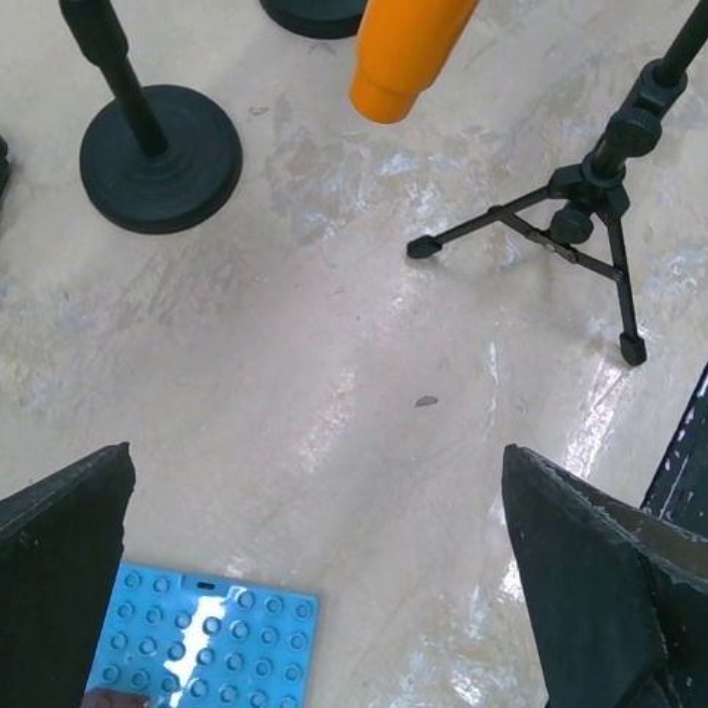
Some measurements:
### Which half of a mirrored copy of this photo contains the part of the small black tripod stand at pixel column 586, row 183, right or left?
Left.

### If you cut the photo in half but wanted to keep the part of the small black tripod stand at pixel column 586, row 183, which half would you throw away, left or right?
Left.

